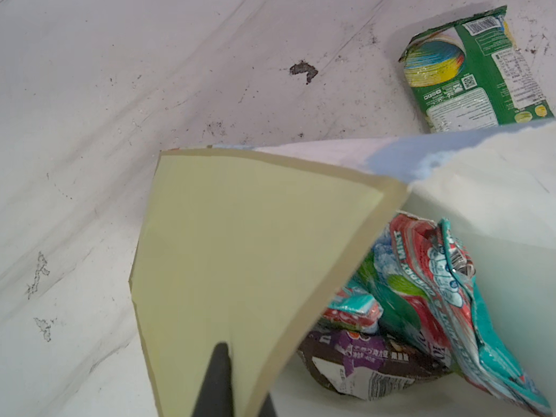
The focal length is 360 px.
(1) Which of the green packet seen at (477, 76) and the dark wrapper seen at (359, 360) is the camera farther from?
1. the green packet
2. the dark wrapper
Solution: 1. the green packet
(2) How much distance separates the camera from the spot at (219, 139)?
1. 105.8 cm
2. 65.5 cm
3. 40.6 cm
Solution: 3. 40.6 cm
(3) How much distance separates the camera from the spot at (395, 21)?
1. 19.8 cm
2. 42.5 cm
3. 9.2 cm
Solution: 2. 42.5 cm
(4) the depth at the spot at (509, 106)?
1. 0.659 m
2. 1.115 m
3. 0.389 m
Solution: 3. 0.389 m
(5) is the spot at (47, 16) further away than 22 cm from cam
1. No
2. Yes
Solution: 2. Yes
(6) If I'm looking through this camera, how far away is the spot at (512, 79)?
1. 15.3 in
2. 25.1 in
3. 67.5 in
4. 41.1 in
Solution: 1. 15.3 in
